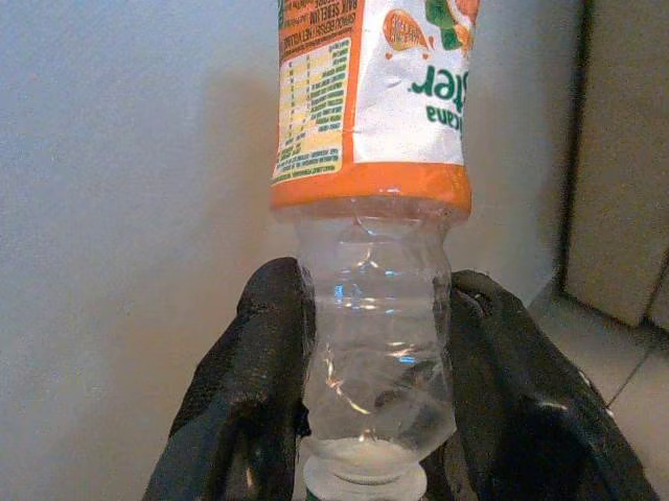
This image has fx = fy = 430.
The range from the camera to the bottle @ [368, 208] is 82 millimetres.
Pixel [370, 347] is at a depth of 86 millimetres.
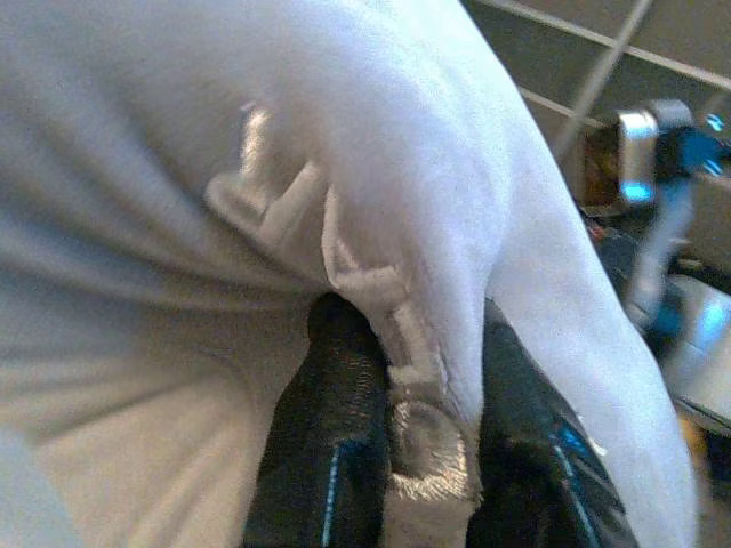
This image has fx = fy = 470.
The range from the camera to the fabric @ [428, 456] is 62 millimetres.
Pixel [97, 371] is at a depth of 107 millimetres.
